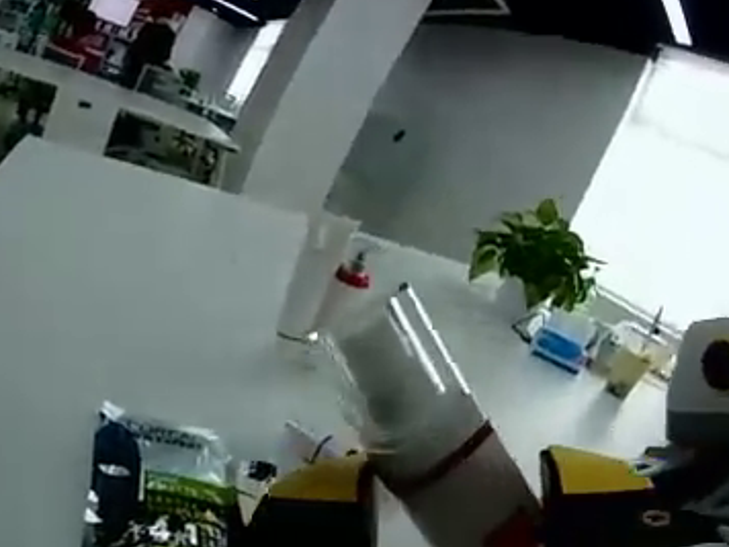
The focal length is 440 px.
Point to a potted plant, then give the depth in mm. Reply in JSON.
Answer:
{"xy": [539, 253], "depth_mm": 1167}

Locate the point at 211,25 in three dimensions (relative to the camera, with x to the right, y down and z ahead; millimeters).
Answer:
(-2255, -3282, 4972)

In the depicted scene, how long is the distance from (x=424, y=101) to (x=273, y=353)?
135.63 inches

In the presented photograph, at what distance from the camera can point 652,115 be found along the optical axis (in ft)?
7.279

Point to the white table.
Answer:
(64, 314)

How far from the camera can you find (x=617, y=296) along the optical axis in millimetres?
2287

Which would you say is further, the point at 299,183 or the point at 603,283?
the point at 299,183

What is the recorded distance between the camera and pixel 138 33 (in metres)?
3.317

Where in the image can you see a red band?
(455, 457)

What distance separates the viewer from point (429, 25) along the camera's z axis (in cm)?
368.9

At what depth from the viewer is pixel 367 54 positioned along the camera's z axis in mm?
2814

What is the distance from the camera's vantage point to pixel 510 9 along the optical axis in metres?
2.960

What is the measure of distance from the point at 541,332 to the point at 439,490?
1.032 metres

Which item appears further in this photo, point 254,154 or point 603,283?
point 254,154

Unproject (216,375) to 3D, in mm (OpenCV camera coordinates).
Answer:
(-157, 105, 423)

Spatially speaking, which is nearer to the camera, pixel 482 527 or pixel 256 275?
pixel 482 527

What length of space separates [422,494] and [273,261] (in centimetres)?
78.4

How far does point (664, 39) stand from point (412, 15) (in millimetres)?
1862

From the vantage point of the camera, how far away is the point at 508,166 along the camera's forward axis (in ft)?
9.449

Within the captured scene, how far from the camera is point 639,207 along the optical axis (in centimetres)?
224.3
